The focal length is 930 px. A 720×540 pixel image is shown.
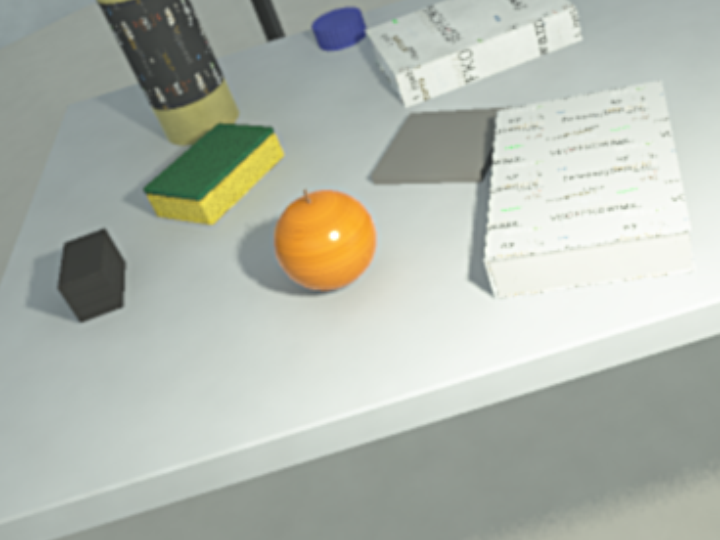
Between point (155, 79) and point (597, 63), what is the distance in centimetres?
40.5

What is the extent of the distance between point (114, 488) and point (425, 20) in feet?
1.764

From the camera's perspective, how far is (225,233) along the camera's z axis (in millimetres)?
778

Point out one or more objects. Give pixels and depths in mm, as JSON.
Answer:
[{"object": "book", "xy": [472, 36], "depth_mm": 851}, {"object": "box", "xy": [92, 274], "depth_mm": 718}, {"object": "sponge", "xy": [214, 173], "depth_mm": 797}]

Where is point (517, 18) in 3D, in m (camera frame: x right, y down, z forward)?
(0.146, -0.233, 0.851)

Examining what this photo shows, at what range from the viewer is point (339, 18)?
1.005 metres

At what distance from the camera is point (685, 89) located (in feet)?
2.409

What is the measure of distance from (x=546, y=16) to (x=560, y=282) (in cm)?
34.4

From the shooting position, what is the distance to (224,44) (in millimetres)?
2843

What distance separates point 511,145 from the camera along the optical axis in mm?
684

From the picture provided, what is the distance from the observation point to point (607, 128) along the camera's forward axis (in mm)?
663

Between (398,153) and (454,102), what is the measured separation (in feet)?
0.315

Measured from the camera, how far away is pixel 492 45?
0.838 meters

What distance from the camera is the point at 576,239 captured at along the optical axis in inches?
22.68

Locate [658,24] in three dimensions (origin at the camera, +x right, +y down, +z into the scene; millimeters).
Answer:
(274, -226, 832)
